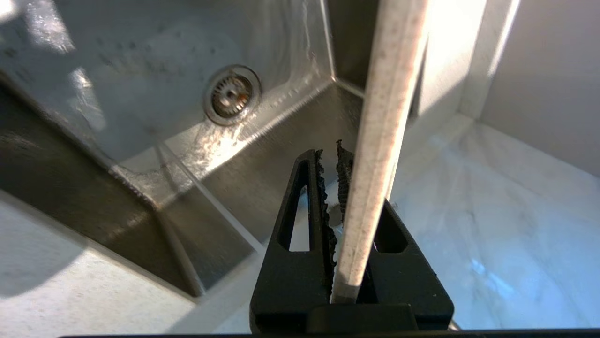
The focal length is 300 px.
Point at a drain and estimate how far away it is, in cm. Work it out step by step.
Location: (232, 94)
Edge pixels: (208, 116), (253, 73)
Size in the image = sqrt((253 - 208)^2 + (116 - 73)^2) = 62 px
Physical size: about 11.5 cm
Distance = focal length * physical size / size in the image = 300 * 11.5 / 62 = 55.6 cm
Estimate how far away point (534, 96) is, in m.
0.565
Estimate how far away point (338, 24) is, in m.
0.581
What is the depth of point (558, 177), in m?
0.575
